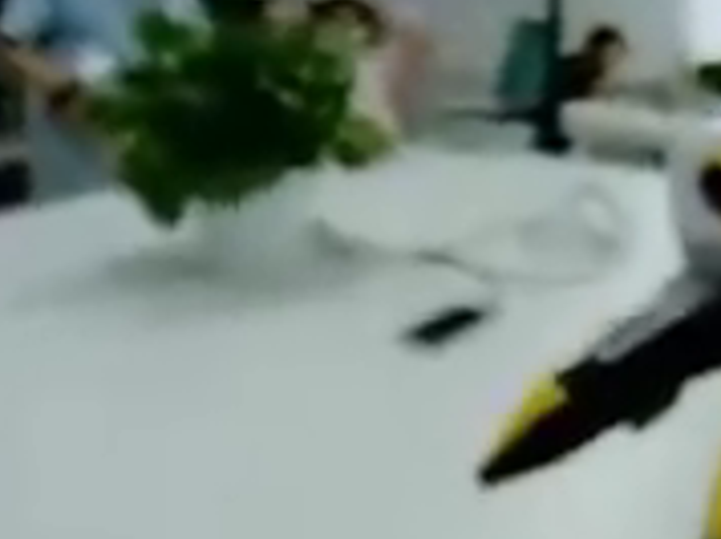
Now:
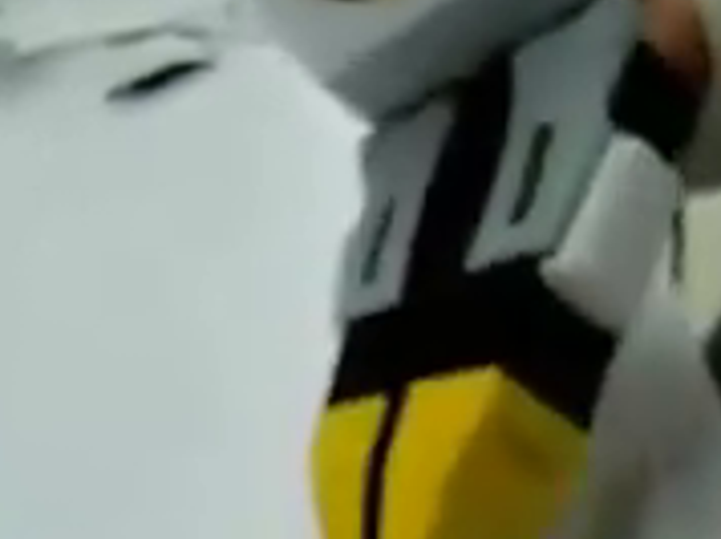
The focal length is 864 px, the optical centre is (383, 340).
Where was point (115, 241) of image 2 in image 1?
[378, 498]
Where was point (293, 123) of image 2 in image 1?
hidden
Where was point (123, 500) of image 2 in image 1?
out of view
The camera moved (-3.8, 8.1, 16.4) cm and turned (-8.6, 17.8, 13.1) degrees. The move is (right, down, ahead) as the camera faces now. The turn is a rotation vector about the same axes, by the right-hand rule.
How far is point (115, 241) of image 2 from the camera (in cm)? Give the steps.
In image 1: (378, 498)
Lens distortion: too large to triangulate
Estimated depth ≈ 36.3 cm
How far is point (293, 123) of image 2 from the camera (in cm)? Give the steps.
In image 1: hidden, so can't triangulate
Estimated depth ≈ 51.8 cm
